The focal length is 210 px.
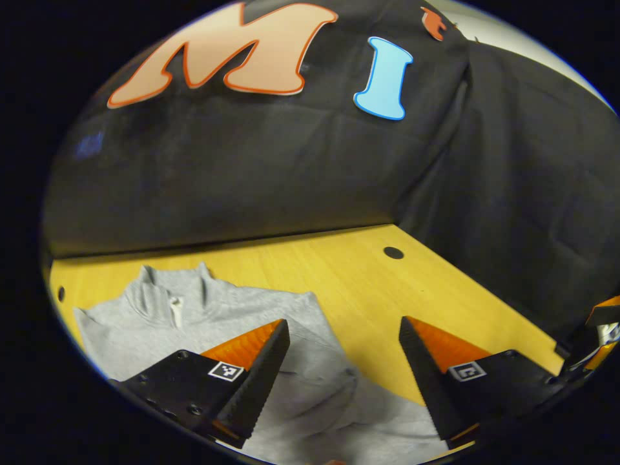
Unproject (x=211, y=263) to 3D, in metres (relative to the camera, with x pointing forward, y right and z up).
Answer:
(0.314, -0.166, -0.057)

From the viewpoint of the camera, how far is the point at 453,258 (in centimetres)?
51.8

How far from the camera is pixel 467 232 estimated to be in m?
0.47

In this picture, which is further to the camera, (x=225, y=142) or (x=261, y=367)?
(x=225, y=142)

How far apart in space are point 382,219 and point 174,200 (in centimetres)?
44.7

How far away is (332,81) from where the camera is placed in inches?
10.16

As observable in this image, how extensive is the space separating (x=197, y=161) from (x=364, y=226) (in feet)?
1.27

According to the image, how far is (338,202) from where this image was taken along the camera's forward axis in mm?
392

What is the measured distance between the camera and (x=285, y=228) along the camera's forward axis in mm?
382

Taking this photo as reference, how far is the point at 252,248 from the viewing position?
1.200 ft

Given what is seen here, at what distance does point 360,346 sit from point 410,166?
0.43 m

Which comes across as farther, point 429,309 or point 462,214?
point 462,214

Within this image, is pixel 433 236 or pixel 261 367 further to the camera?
pixel 433 236

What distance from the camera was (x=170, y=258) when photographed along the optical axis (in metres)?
0.30

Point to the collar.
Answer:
(172, 300)

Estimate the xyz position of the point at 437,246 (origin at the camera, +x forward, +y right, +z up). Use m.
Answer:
(0.558, 0.397, -0.049)

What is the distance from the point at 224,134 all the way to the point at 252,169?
0.260ft

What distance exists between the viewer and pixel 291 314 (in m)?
0.24
